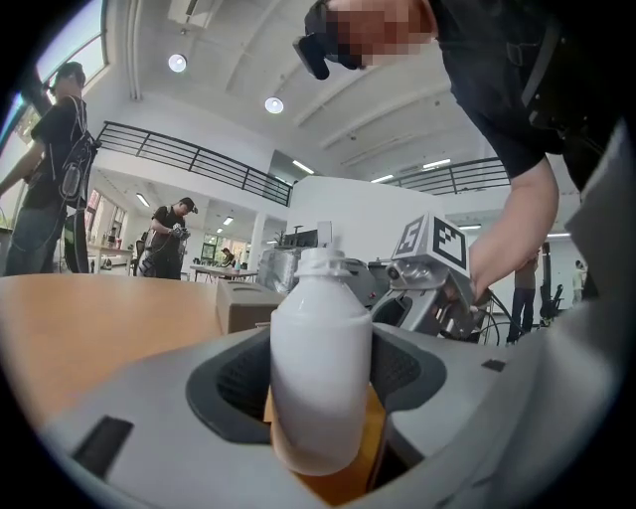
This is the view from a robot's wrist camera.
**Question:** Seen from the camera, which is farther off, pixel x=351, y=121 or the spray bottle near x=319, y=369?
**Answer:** Pixel x=351, y=121, I'd say.

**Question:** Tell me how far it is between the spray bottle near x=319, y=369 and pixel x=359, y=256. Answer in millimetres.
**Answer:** Somewhere around 3584 millimetres.

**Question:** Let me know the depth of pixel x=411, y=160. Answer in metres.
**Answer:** About 7.228 metres from the camera.

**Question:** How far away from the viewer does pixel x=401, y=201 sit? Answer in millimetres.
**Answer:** Looks like 2960 millimetres.

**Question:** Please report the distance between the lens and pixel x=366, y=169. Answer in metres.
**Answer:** Estimated at 8.902 metres.

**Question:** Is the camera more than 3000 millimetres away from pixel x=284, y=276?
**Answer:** No.

